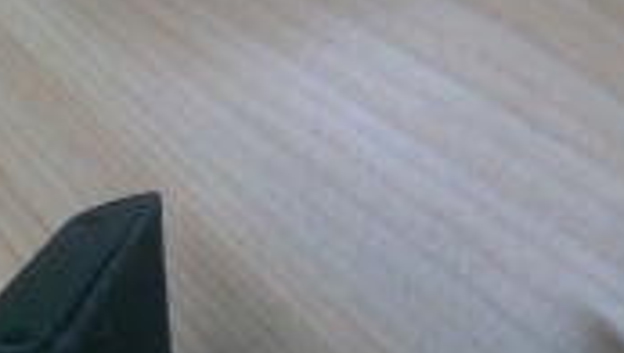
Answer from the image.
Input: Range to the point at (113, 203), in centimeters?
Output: 8.8 cm
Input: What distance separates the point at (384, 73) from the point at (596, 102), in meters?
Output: 0.035 m
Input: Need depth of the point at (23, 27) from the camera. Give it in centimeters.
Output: 13.9 cm
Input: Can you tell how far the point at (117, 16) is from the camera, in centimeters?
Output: 13.9 cm
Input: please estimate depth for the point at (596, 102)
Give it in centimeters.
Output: 12.7 cm
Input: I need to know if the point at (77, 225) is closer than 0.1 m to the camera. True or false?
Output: true
